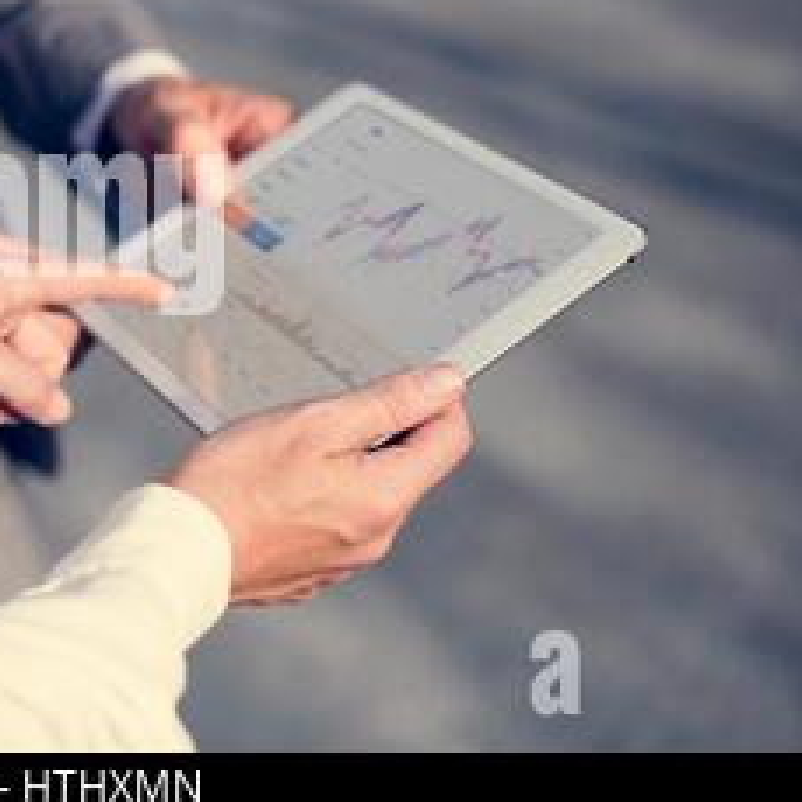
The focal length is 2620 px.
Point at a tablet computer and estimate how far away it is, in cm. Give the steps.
Location: (362, 260)
Edges: (96, 330), (635, 225)
Apparent span = sqrt((635 - 96)^2 + (330 - 225)^2) = 549 px
Real span: about 25.0 cm
Distance = focal length * real span / apparent span = 2620 * 25.0 / 549 = 119.3 cm
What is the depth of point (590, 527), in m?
1.678
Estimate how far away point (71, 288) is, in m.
1.218
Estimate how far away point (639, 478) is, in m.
1.703
